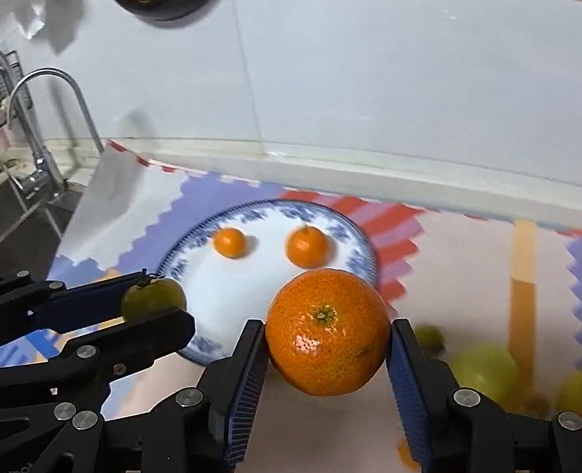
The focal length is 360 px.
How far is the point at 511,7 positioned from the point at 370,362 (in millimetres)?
299

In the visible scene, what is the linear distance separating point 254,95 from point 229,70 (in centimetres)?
4.4

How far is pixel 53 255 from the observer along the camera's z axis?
0.504 m

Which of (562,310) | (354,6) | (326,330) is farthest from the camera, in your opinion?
(354,6)

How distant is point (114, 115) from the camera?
550 millimetres

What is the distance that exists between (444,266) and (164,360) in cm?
27.1

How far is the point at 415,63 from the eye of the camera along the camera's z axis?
297mm

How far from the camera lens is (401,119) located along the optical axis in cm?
34.3

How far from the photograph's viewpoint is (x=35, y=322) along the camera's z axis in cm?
13.0

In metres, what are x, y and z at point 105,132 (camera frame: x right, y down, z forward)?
(-0.350, -0.189, 0.593)

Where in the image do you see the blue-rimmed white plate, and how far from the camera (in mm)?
(358,239), 353 mm

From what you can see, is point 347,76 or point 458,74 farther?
point 347,76

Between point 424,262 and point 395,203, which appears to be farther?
point 395,203

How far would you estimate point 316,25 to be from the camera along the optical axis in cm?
31.4

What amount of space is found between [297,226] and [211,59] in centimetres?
22.8

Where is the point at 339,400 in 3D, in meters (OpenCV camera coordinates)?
(0.033, 0.120, 0.244)

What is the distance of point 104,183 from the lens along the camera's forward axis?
1.549ft

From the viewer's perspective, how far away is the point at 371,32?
0.296 m
